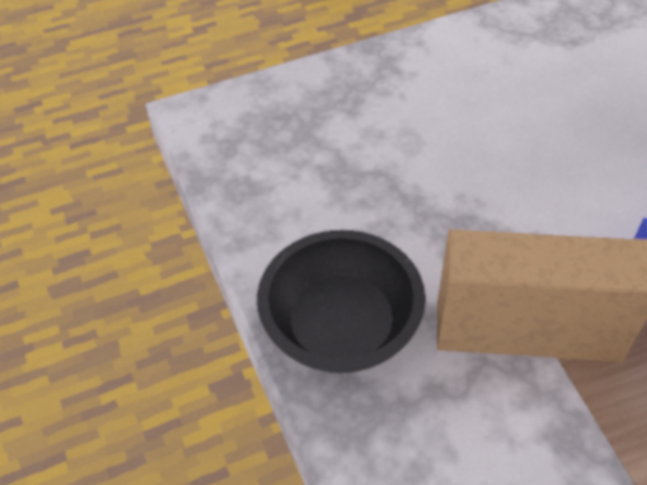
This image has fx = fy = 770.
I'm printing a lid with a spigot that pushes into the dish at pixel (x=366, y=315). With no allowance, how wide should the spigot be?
About 2.2 inches.
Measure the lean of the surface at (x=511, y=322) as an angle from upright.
About 0 deg.
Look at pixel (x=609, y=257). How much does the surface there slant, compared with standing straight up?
About 90 deg.
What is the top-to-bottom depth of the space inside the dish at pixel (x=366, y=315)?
About 0.6 inches.
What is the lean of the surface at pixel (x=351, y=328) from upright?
About 90 deg.
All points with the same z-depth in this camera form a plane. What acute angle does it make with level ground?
About 38 deg.
